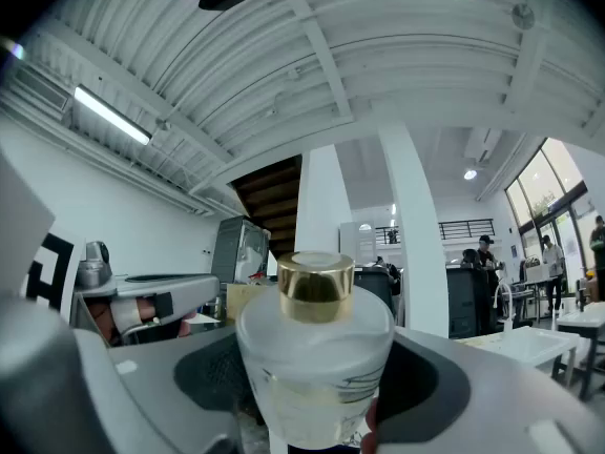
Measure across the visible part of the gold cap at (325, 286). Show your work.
True size ≈ 2.9 cm
Endpoints: (278, 286), (352, 286)
Apparent size = 352 - 278 = 74 px
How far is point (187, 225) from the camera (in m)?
2.70
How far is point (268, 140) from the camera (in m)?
1.71
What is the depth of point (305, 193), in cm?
149.8
